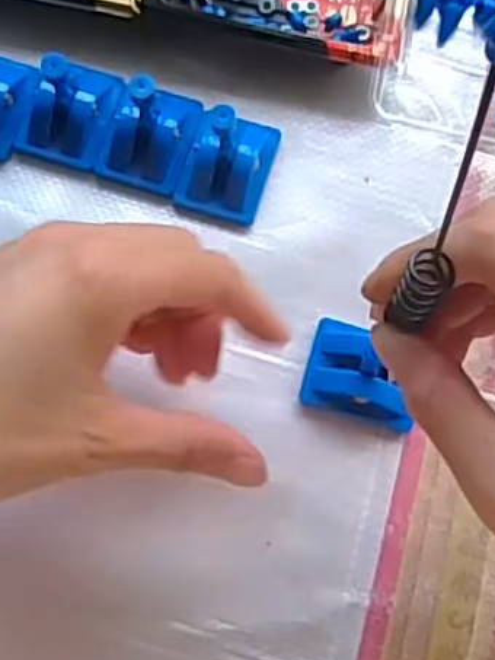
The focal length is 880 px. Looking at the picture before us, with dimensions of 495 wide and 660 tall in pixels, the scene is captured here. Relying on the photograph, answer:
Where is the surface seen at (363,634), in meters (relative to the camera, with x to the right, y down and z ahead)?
(0.041, 0.106, 0.315)

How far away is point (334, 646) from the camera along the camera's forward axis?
1.029 feet

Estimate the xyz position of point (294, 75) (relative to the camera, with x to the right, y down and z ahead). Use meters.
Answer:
(0.020, -0.110, 0.375)

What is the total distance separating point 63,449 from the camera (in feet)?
0.814

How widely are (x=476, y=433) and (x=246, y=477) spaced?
7.8 centimetres

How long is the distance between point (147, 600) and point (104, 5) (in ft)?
0.768

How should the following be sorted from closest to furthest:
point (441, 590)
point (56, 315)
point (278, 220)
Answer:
point (56, 315) < point (441, 590) < point (278, 220)

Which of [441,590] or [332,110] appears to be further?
[332,110]

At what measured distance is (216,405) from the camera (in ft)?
1.080

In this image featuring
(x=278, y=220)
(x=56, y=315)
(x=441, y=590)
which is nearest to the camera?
(x=56, y=315)

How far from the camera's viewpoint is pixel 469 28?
383mm

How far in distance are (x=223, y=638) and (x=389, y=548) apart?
66 mm

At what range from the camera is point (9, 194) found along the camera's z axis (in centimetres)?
36.0

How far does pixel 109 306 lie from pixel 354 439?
12.6 centimetres

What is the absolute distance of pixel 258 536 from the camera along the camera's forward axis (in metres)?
0.323

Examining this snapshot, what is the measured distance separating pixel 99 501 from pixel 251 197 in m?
0.130

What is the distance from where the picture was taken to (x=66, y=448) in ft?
0.816

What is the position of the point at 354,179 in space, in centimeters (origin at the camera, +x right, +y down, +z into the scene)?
(4.4, -6.2, 36.1)

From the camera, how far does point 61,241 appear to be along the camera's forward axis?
0.255m

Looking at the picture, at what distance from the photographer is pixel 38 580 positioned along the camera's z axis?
31.1 cm

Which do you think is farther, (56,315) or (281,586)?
(281,586)

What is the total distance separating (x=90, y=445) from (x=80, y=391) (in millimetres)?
17

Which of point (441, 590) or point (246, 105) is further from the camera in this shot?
point (246, 105)
